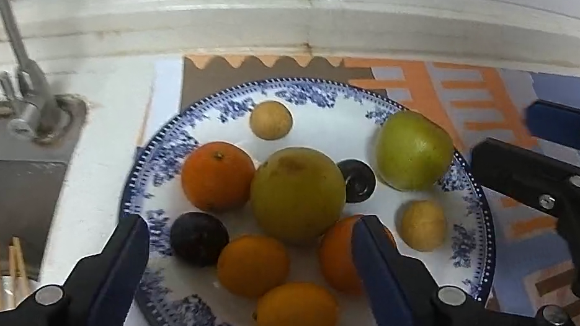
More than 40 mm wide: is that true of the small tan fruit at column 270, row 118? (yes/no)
no

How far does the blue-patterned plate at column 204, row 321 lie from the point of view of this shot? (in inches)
6.2 in, roughly.

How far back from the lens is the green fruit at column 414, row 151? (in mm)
Somewhere near 200 mm.

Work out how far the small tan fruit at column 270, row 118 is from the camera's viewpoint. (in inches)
The camera is 9.6 in from the small tan fruit at column 270, row 118.

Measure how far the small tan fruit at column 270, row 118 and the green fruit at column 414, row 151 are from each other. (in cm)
Close to 9.3 cm.

